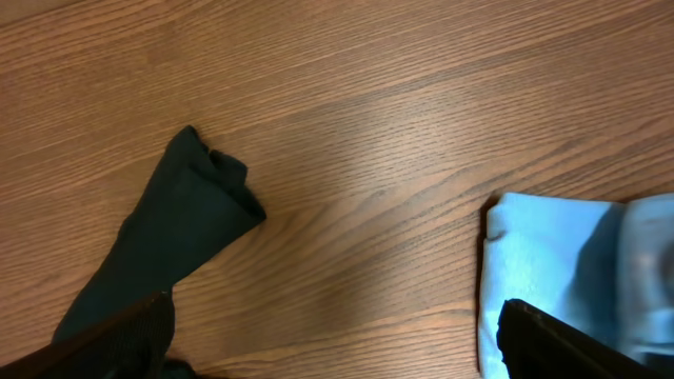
Exercise: find the lateral displacement from the fingertips to the blue cloth at pixel (551, 243).
My estimate is 7.2 in right.
How far ahead of the fingertips is the blue cloth at pixel (551, 243), measured along the gripper's pointing direction?
Something like 6.7 in.
